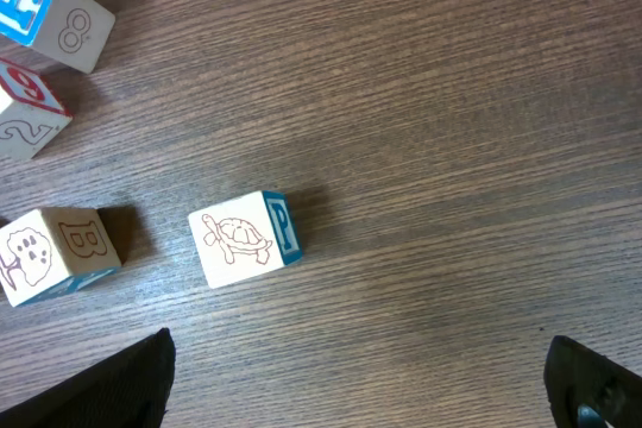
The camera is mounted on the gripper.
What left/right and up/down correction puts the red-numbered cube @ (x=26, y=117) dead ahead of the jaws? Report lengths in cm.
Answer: Left by 14.2 centimetres, then up by 4.1 centimetres.
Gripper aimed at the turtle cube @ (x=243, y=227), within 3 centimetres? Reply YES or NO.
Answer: NO.
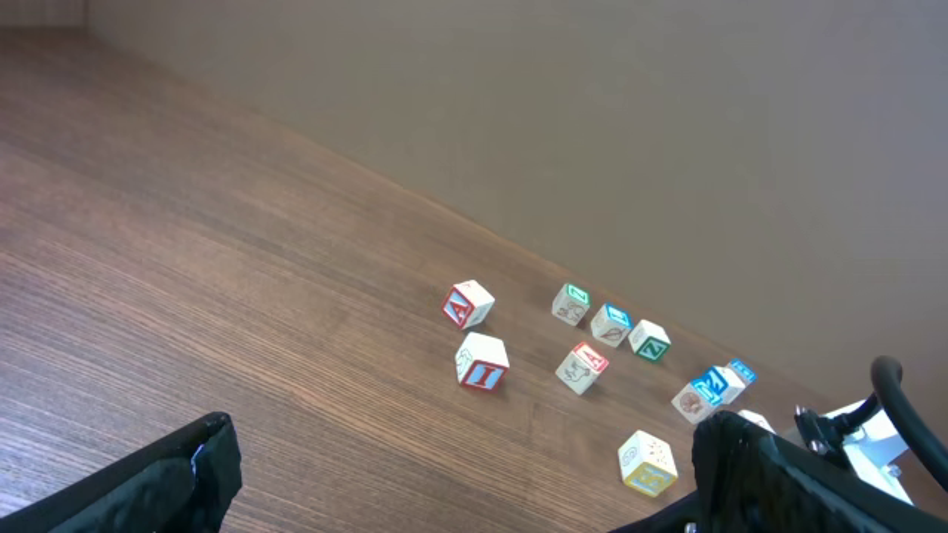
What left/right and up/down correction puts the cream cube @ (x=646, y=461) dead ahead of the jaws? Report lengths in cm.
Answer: Right by 12.3 centimetres, then down by 20.4 centimetres.
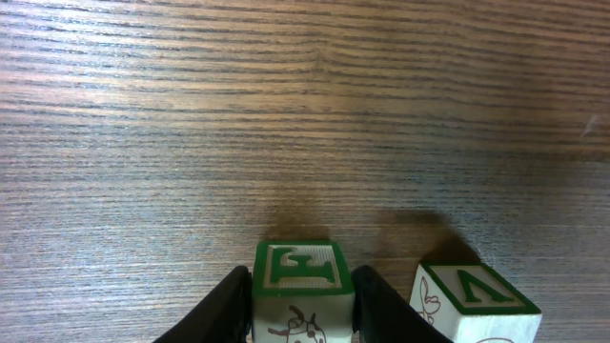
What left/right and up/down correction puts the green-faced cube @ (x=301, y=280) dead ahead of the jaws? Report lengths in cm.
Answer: Left by 0.0 centimetres, then up by 0.4 centimetres.
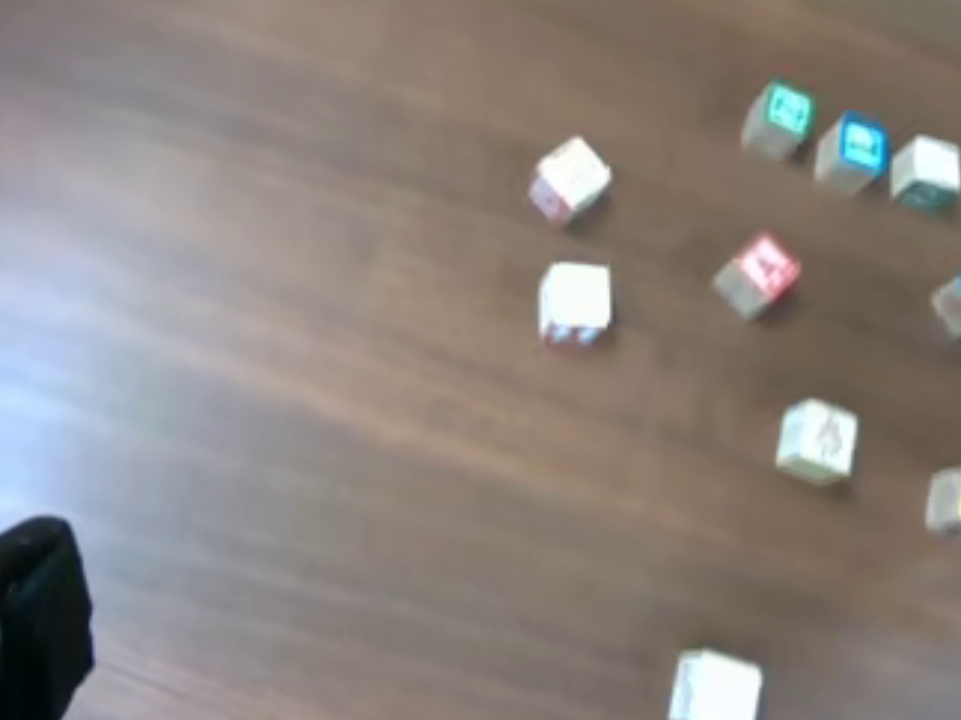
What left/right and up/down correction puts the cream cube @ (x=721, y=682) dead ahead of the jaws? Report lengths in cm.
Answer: Right by 7.0 centimetres, then down by 29.7 centimetres.
